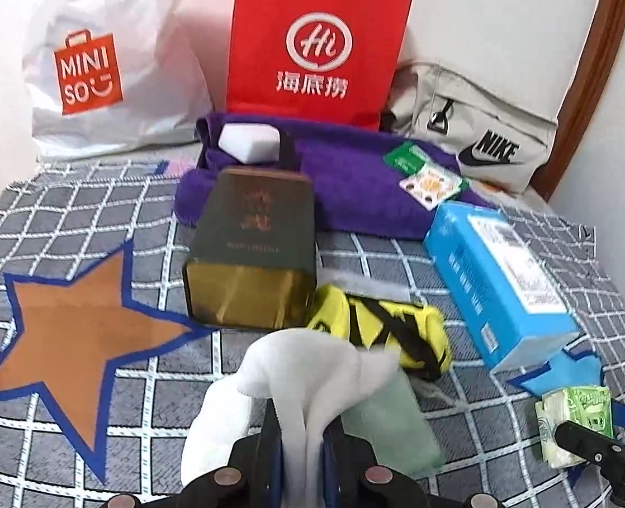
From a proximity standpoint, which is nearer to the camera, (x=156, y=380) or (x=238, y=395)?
(x=238, y=395)

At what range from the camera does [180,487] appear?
5.59 inches

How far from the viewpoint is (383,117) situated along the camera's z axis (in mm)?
519

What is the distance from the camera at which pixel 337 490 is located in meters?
0.064

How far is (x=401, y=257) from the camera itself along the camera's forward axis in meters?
0.326

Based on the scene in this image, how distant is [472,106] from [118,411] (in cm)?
58.7

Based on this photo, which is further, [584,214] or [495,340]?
[584,214]

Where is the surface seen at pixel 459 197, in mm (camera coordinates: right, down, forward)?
(195, -82, 427)

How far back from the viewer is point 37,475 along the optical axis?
118 mm

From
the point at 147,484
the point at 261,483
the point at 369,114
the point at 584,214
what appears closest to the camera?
the point at 261,483

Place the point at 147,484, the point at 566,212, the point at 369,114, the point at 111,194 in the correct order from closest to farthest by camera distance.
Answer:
the point at 147,484
the point at 111,194
the point at 369,114
the point at 566,212

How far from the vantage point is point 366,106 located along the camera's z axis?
18.64 inches

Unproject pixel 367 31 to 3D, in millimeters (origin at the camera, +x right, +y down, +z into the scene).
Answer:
(75, -310, 394)

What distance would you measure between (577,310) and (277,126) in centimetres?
45.9

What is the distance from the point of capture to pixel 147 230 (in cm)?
29.0

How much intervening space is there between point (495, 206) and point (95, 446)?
56.8 centimetres

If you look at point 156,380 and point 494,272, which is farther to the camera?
point 494,272

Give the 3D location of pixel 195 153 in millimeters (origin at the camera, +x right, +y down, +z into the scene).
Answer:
(-148, -136, 418)

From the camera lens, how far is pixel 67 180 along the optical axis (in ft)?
1.085

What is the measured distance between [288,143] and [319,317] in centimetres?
25.5

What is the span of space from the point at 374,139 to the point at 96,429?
1.594 ft

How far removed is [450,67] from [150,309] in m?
0.524

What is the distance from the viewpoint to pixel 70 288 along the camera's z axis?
224mm
